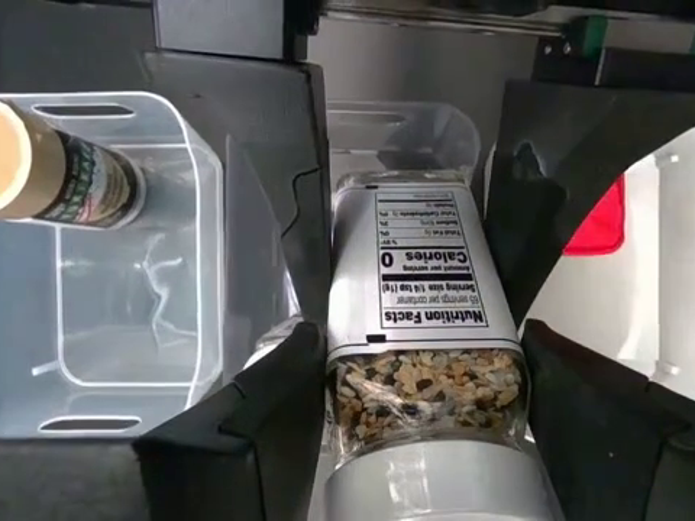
Seen from the camera, the point at (477, 246) lies at a depth of 0.117 m.
The camera is separated from the point at (2, 423) by 0.295 m.
The depth at the point at (605, 36) is 0.096 m.
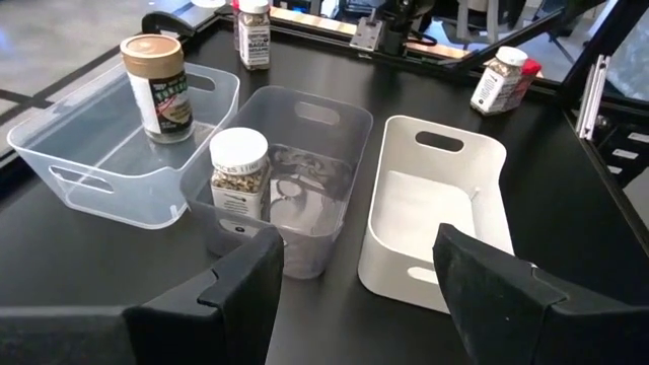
Seen from the camera, the point at (512, 265) lies at a depth of 0.075 m.
The camera is separated from the point at (54, 21) by 2.344 m.
The depth at the point at (278, 83) is 0.583 m.
